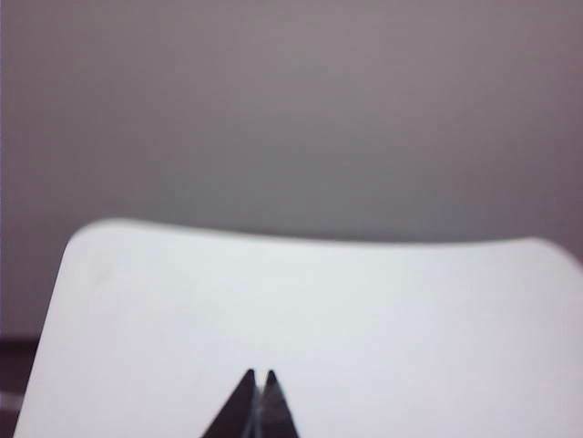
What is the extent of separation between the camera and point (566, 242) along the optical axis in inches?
44.57

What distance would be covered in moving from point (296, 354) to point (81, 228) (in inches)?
25.98

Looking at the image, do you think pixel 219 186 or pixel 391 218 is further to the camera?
pixel 391 218

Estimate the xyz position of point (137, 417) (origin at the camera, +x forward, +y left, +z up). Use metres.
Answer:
(0.311, 0.121, -0.147)

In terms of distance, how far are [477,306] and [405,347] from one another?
0.139 meters

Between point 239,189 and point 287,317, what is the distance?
1.595 feet

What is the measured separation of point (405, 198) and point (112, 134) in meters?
0.622

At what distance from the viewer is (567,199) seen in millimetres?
1029

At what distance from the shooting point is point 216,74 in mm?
706

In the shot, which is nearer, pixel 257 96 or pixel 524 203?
pixel 257 96

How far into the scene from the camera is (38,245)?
87.4cm

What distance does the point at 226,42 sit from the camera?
0.676 meters

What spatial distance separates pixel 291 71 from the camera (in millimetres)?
724

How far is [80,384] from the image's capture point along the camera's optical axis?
31.9 cm

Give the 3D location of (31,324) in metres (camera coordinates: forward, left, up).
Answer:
(1.026, 0.662, -0.257)

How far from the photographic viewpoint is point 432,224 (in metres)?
1.011

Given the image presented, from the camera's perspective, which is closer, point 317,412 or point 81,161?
point 317,412

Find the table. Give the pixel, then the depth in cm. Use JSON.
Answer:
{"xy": [364, 310], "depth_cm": 45.8}
